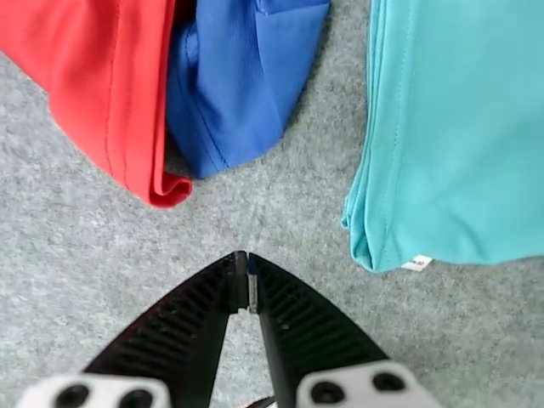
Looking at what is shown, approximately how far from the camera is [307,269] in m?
0.224

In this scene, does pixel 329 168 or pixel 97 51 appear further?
pixel 329 168

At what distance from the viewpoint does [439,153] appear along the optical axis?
195mm

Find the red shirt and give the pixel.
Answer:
[103,76]

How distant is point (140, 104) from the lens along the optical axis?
0.148 metres

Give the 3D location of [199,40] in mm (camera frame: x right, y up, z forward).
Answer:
(-25, 64, 156)

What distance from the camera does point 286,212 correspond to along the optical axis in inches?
8.37

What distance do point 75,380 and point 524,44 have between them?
22.0 centimetres

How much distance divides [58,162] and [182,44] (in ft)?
0.328

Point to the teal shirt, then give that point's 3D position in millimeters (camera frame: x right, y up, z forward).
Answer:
[459, 127], at (98, 35, 192)

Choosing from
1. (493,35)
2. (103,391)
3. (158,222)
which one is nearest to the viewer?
(103,391)

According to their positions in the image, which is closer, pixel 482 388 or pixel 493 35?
pixel 493 35

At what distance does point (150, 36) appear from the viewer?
144 millimetres

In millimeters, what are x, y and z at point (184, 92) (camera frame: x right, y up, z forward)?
(-36, 49, 177)

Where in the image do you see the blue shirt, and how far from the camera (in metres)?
[230,76], 0.168 metres

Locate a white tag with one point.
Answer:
(416,264)

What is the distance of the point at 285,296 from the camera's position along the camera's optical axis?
108 mm

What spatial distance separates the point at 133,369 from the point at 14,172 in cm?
17.4

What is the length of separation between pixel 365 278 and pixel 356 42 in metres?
0.128

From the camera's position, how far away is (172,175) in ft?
0.609

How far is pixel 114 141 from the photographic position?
0.149m
